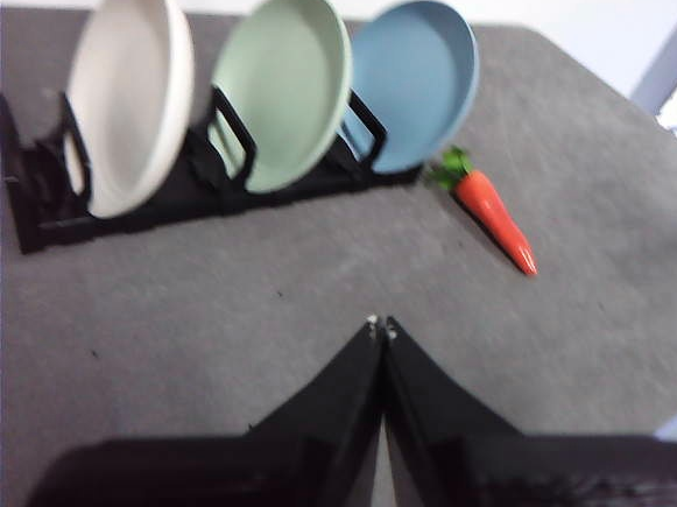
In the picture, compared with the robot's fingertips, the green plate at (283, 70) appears higher.
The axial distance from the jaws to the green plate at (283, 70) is 0.43 m.
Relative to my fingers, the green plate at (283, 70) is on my left.
